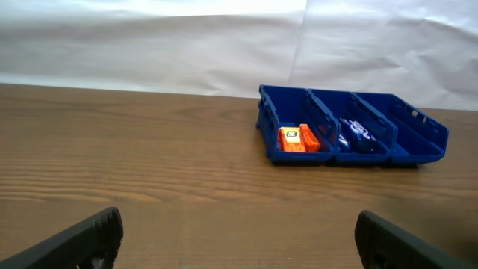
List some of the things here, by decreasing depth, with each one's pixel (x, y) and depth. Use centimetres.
- blue plastic bin: [346, 104]; 50.7 cm
- blue plastic bin: [278, 106]; 50.4 cm
- blue plastic bin: [420, 138]; 43.6 cm
- blue snack package: [343, 144]; 41.2 cm
- orange snack package: [289, 140]; 40.8 cm
- blue snack package: [361, 140]; 40.0 cm
- orange snack package: [311, 144]; 39.6 cm

